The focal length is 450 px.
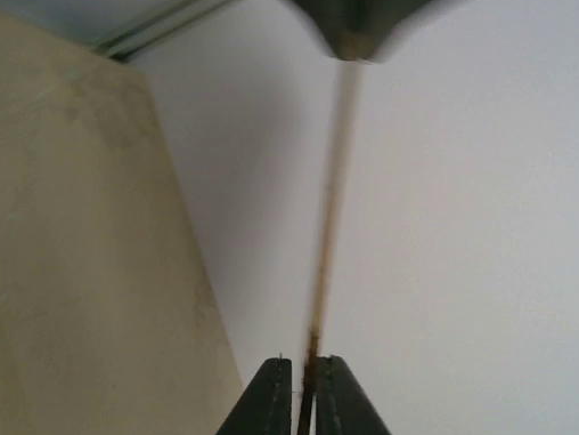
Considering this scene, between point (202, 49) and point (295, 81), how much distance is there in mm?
135

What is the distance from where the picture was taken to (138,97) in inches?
22.61

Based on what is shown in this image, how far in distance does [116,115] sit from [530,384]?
1.808 ft

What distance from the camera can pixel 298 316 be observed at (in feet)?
1.815

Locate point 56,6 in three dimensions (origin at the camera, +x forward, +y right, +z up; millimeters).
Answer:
(490, -252, 228)

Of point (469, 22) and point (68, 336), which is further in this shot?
point (469, 22)

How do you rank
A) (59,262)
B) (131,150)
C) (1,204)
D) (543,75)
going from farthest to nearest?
(131,150)
(543,75)
(59,262)
(1,204)

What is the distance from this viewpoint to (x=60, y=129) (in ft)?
1.419

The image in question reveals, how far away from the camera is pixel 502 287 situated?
475 millimetres

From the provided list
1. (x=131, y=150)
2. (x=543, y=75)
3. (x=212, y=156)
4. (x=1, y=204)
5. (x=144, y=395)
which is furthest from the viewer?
(x=212, y=156)

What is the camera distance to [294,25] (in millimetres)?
537

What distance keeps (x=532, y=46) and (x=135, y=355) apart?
0.504m

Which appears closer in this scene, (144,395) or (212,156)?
(144,395)

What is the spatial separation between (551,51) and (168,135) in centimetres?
45.9

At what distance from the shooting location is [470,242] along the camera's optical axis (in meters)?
0.484

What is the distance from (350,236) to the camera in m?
0.527

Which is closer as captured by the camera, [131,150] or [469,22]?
[469,22]

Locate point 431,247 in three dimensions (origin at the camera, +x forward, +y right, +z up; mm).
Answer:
(498, 160, -34)

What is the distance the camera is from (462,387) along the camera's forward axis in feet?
1.619

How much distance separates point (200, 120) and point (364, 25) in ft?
1.697

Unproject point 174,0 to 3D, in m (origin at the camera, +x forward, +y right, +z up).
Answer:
(0.549, -0.139, 0.263)

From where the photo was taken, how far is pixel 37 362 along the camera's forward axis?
1.082 ft

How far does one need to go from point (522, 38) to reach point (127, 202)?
0.452m
